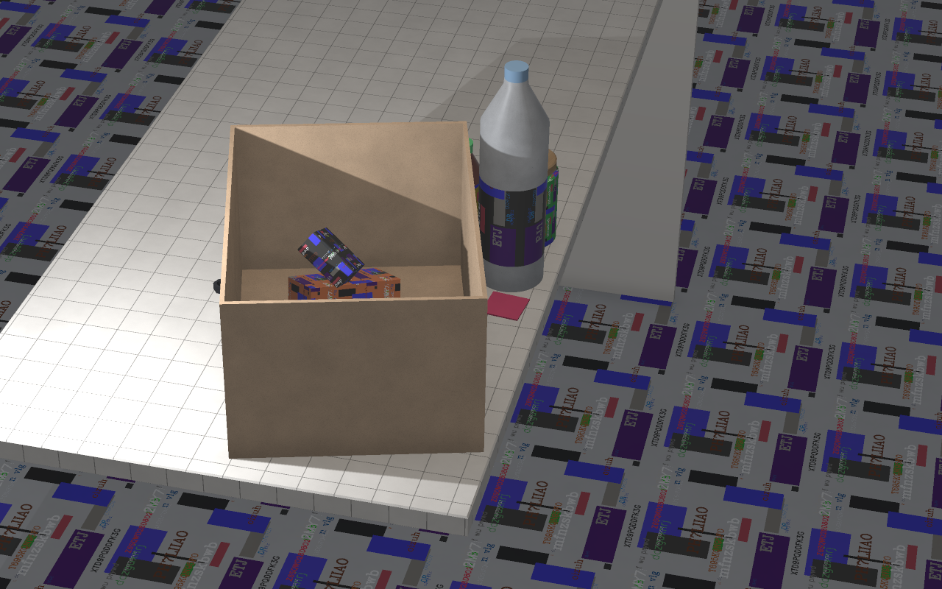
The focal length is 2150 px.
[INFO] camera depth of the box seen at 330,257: 8.4 ft
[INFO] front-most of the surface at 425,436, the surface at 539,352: The surface at 425,436
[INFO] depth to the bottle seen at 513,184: 8.9 ft
